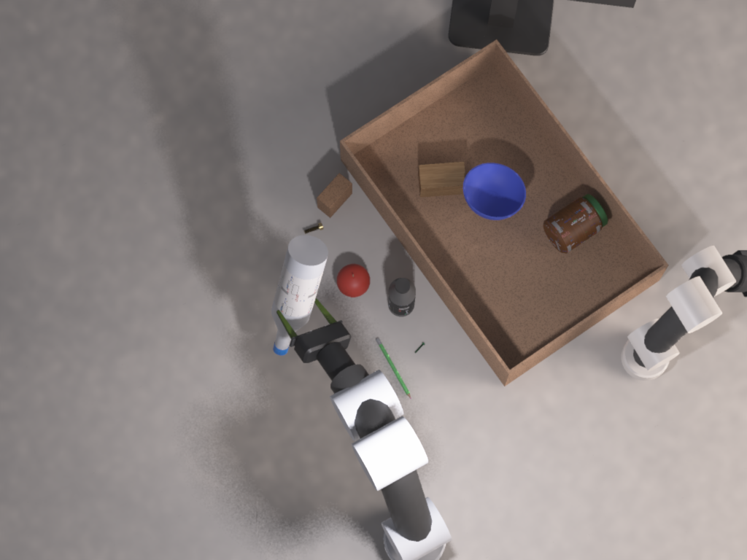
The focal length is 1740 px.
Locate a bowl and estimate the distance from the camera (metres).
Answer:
[494, 191], 3.671 metres

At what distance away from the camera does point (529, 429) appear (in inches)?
140.58

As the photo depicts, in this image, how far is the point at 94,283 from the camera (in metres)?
3.649

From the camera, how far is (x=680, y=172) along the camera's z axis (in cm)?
371.8

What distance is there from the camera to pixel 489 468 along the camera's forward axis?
354.9 centimetres

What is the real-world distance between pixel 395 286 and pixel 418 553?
54.2 cm

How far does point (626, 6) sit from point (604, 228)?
0.472 meters

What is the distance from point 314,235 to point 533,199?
1.544 feet

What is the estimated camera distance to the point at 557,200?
12.132 ft

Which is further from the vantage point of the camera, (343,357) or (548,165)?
(548,165)

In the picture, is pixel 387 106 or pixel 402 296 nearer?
pixel 402 296

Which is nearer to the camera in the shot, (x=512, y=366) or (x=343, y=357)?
(x=343, y=357)

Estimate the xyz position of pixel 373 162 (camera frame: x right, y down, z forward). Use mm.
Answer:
(1, -250, 3718)

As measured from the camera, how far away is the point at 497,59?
12.206ft

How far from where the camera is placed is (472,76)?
376.3 centimetres

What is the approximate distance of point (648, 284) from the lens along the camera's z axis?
3609 millimetres

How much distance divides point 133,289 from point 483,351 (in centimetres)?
74.3

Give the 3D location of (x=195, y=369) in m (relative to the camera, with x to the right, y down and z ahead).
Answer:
(-0.367, 0.185, 3.601)

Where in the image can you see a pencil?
(393, 367)
